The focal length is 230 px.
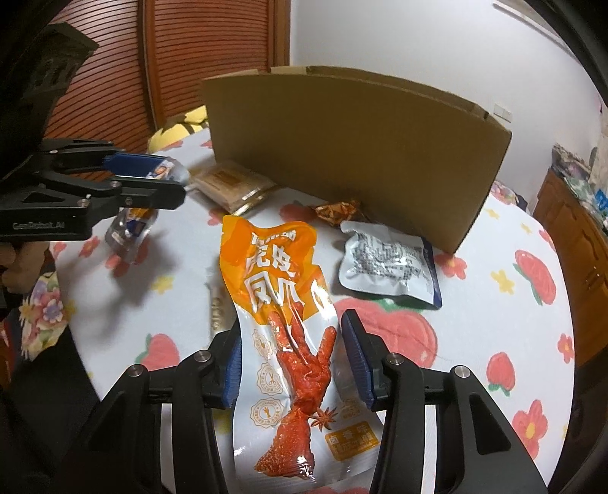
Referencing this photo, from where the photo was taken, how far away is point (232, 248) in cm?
13.7

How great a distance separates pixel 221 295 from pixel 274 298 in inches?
2.21

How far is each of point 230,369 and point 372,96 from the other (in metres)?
0.180

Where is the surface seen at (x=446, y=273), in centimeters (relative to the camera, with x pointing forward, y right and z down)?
(16.7, 12.4, 1.8)

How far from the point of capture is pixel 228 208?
201mm

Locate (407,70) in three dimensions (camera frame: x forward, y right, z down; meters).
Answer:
(1.299, 0.877, -1.460)

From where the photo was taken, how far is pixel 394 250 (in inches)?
6.29

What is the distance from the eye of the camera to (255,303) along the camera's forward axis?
0.118 metres

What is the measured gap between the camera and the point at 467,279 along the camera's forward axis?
0.534 ft

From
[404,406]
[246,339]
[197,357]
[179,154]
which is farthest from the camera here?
[179,154]

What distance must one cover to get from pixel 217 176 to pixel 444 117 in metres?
0.216

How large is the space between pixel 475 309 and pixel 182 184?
233mm

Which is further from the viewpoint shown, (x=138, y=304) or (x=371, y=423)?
(x=138, y=304)

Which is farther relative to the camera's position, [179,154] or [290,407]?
[179,154]

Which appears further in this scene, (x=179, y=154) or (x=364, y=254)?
(x=179, y=154)

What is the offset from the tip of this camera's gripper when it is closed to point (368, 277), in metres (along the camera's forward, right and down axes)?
(0.024, 0.047, -0.019)

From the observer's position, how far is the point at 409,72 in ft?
4.277

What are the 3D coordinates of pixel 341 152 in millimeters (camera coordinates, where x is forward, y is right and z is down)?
(181, 36, -83)

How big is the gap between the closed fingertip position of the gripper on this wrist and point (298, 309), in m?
0.013

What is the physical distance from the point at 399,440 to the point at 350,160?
0.189 metres

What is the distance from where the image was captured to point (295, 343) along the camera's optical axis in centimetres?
10.6

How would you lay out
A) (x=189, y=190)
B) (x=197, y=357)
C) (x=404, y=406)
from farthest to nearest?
1. (x=189, y=190)
2. (x=197, y=357)
3. (x=404, y=406)

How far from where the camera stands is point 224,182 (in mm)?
220

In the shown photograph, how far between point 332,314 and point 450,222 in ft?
0.422

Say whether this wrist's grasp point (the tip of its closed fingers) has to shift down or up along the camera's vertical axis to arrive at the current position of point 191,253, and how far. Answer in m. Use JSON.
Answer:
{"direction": "up", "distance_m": 0.035}

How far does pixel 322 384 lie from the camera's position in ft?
0.304

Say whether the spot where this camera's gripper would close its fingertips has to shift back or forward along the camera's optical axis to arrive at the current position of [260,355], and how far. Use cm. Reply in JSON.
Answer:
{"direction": "back", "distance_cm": 2.9}
